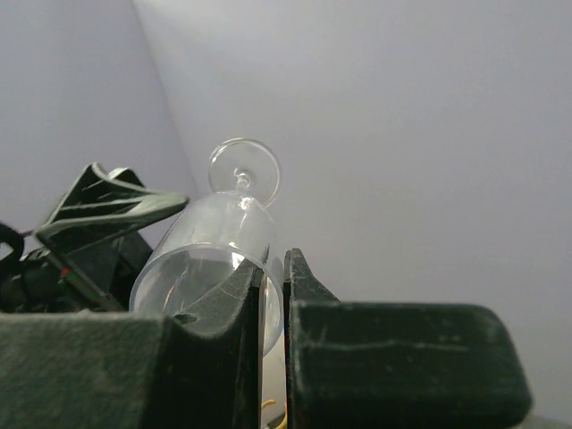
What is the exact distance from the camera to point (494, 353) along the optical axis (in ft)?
0.10

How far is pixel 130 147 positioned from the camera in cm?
72.4

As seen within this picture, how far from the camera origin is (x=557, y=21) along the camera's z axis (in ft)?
1.31

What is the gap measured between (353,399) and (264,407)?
2.187ft

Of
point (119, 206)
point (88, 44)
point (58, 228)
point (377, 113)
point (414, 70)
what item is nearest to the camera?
point (58, 228)

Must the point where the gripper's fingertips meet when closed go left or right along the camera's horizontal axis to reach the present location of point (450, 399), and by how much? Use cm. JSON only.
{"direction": "right", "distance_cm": 1.6}

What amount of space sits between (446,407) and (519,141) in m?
0.53

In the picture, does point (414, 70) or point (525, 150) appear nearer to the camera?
point (525, 150)

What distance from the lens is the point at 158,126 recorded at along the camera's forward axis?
0.78 metres

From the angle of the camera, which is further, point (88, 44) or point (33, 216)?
point (88, 44)

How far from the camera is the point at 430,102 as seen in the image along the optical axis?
50.6 centimetres

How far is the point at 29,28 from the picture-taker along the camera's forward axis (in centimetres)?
58.1

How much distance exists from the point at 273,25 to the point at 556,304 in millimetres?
623

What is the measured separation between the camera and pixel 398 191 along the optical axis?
58.6 cm

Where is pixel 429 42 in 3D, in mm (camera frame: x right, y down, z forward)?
(188, -233, 478)

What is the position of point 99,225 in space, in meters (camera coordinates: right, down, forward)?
(-0.124, 0.009, 0.224)

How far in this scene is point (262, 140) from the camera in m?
0.70

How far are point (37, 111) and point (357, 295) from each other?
0.68 meters

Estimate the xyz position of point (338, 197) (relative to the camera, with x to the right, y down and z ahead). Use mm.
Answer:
(85, -26, 654)

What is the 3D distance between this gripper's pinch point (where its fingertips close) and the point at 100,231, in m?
0.14

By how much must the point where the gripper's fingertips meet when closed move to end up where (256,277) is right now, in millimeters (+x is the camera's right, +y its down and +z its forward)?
(-8, 3, -42)

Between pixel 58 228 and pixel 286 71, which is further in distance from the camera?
pixel 286 71

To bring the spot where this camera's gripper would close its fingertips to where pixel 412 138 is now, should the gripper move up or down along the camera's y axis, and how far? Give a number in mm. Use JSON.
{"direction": "up", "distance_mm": 130}

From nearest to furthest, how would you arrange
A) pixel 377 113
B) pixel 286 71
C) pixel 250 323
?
pixel 250 323 < pixel 377 113 < pixel 286 71

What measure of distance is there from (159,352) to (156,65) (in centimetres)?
85.6

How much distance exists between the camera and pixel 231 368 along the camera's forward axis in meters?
0.05

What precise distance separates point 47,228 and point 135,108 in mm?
591
